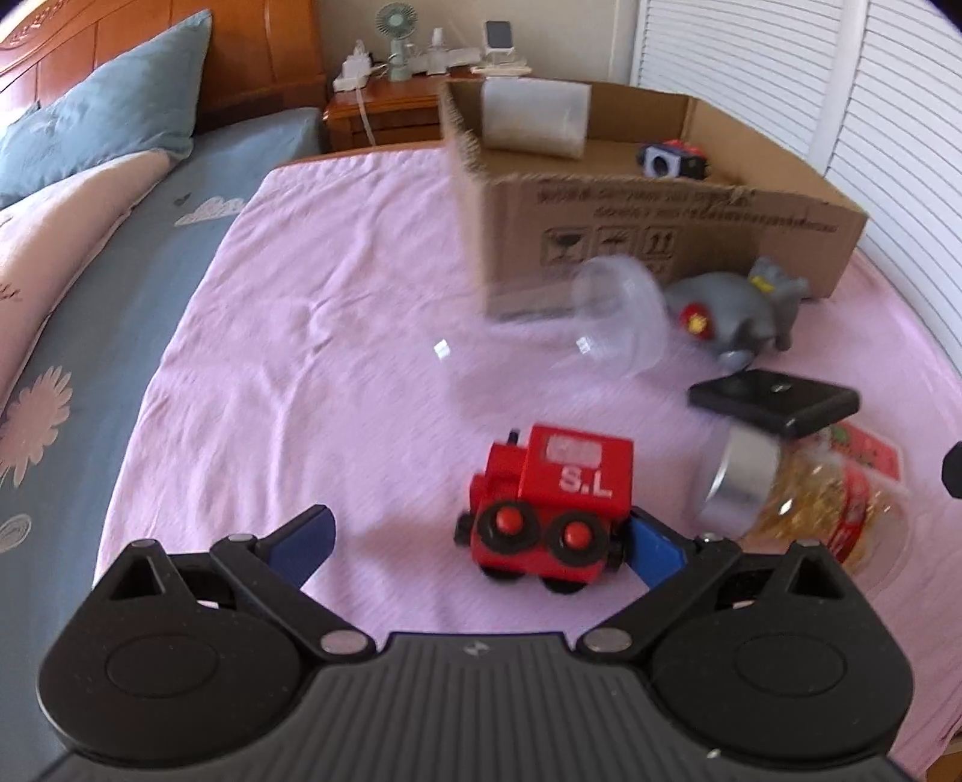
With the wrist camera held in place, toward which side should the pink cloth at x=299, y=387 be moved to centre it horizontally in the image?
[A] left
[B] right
[B] right
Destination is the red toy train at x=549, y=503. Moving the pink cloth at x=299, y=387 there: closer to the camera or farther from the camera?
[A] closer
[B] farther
[A] closer
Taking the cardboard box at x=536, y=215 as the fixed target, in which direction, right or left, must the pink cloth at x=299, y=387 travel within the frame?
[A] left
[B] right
[B] right
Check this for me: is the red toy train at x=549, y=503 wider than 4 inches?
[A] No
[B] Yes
[A] No
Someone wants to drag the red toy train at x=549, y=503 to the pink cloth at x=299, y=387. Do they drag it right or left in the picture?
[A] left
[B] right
[A] left
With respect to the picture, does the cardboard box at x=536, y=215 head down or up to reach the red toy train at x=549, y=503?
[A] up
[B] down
[B] down
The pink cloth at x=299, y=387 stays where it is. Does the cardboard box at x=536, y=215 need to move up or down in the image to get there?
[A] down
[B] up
[A] down
